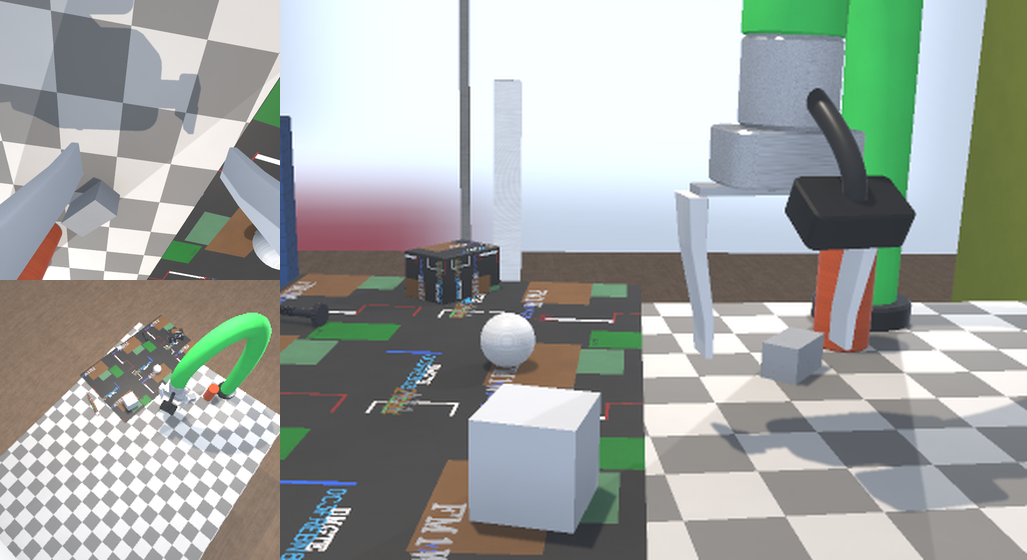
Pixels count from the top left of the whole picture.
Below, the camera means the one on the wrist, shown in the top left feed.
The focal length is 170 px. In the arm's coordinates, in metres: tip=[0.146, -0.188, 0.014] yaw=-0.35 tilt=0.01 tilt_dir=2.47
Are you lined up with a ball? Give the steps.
Ball: at (265, 251)
Where the gripper would land: (149, 129)
Error right in the image ≈ 0.135 m
Error up in the image ≈ -0.128 m
Image right, in the arm's axes = (cos(yaw), sin(yaw)) = (cos(-0.35), sin(-0.35)) = (0.939, -0.343)
Image up, in the arm's axes = (-sin(yaw), cos(yaw)) = (0.343, 0.939)
Move = error right × image right + error up × image up = 0.135 × (0.939, -0.343) + (-0.128) × (0.343, 0.939) = (0.083, -0.166) m
Target = tip + move = (0.146, -0.188) + (0.083, -0.166) = (0.229, -0.354) m
Distance to move = √(0.083² + (-0.166)²) = 0.186 m
Lined up (within 0.02 m)? 0.186 ≥ 0.02, so no
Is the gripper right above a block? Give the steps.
Block: at (92, 209)
Where the gripper would land: (149, 129)
Error right in the image ≈ -0.051 m
Error up in the image ≈ -0.073 m
Image right, in the arm's axes = (cos(yaw), sin(yaw)) = (cos(-0.35), sin(-0.35)) = (0.939, -0.343)
Image up, in the arm's axes = (-sin(yaw), cos(yaw)) = (0.343, 0.939)
Move = error right × image right + error up × image up = -0.051 × (0.939, -0.343) + (-0.073) × (0.343, 0.939) = (-0.073, -0.051) m
Target = tip + move = (0.146, -0.188) + (-0.073, -0.051) = (0.073, -0.239) m
Distance to move = √((-0.073)² + (-0.051)²) = 0.089 m
Lined up (within 0.02 m)? 0.089 ≥ 0.02, so no
